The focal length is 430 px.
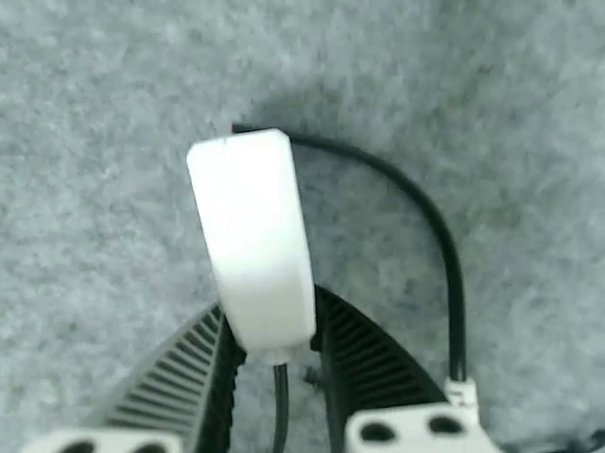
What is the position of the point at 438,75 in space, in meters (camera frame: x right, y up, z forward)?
(0.043, 0.044, 0.127)

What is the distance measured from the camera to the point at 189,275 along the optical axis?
0.139 m

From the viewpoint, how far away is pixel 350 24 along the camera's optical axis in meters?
0.121

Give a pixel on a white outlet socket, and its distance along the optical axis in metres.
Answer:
(250, 237), 0.091 metres

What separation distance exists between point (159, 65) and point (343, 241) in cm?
7.7

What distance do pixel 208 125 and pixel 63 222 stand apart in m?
0.054

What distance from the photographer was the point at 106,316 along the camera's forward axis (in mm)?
140

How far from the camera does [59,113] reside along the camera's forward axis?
123 mm

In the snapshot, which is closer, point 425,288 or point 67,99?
point 67,99

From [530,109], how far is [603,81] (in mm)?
24

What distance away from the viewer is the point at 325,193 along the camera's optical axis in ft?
0.446

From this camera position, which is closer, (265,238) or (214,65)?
(265,238)

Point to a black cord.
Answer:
(431, 221)

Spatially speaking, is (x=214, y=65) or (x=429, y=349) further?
(x=429, y=349)

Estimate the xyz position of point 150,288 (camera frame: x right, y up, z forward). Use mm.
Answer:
(-46, -21, 139)

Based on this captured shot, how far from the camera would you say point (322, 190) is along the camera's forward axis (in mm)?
136

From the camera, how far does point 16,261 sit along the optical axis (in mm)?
134

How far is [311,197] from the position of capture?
136mm

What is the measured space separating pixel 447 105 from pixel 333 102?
3.5 cm
